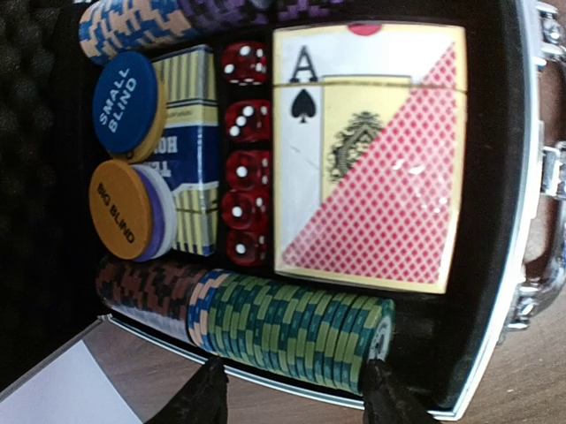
Depth to the spot at <352, 402>, please. -> Around 0.108 metres
Say how much deeper the spot at <62, 118> sits than the spot at <446, 329>. -> Around 0.029 metres
What's the distance to the spot at <286, 277> from the camera position? -> Around 0.119 metres
distance from camera to the spot at <179, 132>? -> Around 0.115 metres
